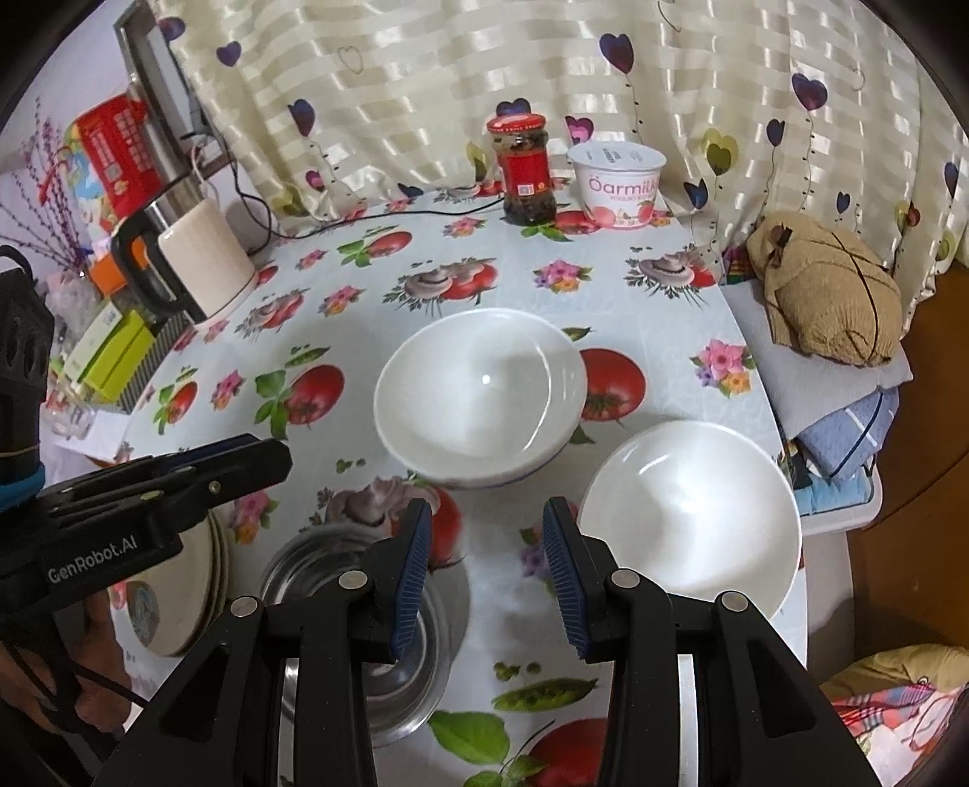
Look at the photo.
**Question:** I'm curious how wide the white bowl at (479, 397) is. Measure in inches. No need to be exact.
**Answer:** About 4 in, judging by the image.

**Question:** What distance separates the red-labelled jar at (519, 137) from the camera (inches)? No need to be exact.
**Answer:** Estimated at 12 in.

